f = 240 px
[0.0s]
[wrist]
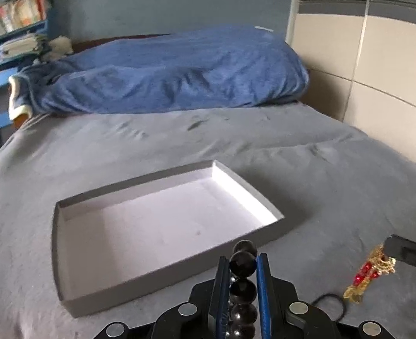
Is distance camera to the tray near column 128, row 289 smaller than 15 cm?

No

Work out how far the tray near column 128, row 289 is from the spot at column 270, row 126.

A straight line from the tray near column 128, row 289 to the spot at column 270, row 126 would be 69.6 cm long.

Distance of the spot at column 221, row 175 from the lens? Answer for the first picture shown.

The depth of the spot at column 221, row 175 is 42.8 cm.

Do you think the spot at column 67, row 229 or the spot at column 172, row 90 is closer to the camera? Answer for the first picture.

Weighing the spot at column 67, row 229 against the spot at column 172, row 90 for camera distance, the nearer is the spot at column 67, row 229.

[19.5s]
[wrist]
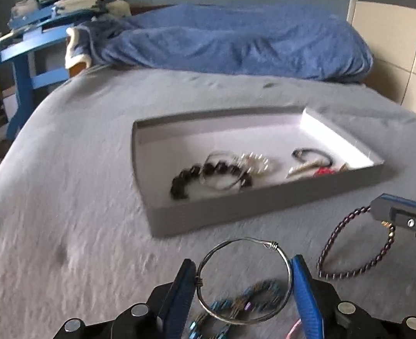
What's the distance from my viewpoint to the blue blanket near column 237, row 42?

The blue blanket near column 237, row 42 appears at a camera distance of 90.7 cm.

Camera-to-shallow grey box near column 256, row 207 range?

The picture puts the shallow grey box near column 256, row 207 at a depth of 20.9 cm.

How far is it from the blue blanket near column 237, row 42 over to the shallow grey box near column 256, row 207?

Between the blue blanket near column 237, row 42 and the shallow grey box near column 256, row 207, the distance is 90.7 cm.

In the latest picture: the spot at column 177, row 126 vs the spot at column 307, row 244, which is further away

Between the spot at column 177, row 126 and the spot at column 307, row 244, the one lying at greater depth is the spot at column 177, row 126.

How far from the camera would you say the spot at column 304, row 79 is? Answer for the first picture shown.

The camera sees the spot at column 304, row 79 at a depth of 103.9 cm.

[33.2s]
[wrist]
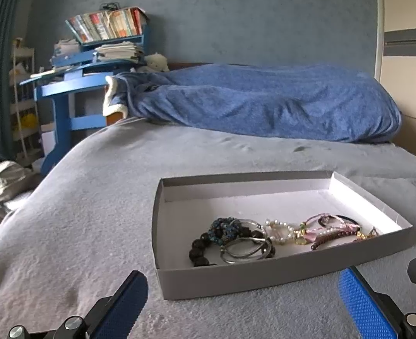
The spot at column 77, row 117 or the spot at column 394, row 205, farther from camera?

Between the spot at column 77, row 117 and the spot at column 394, row 205, the object deeper in the scene is the spot at column 77, row 117.

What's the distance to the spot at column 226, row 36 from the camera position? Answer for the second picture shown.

The depth of the spot at column 226, row 36 is 90.3 cm.

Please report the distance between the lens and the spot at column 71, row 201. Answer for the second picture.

The spot at column 71, row 201 lies at roughly 23.2 cm from the camera.

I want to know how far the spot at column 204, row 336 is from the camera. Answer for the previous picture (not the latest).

The spot at column 204, row 336 appears at a camera distance of 12.5 cm.

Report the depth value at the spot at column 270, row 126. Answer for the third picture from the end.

In camera coordinates, the spot at column 270, row 126 has a depth of 78.1 cm.

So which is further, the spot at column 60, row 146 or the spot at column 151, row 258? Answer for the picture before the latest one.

In terms of distance to the camera, between the spot at column 60, row 146 and the spot at column 151, row 258 the larger belongs to the spot at column 60, row 146.

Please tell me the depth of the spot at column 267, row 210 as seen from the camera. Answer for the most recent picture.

Relative to the camera, the spot at column 267, row 210 sits at a depth of 31.9 cm.

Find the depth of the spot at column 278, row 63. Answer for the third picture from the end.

The camera is separated from the spot at column 278, row 63 by 101.2 cm.

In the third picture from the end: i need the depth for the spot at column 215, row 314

The spot at column 215, row 314 has a depth from the camera of 7.0 cm.

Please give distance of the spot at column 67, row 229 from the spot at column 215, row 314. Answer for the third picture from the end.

The segment joining the spot at column 67, row 229 and the spot at column 215, row 314 has a length of 33.1 cm.

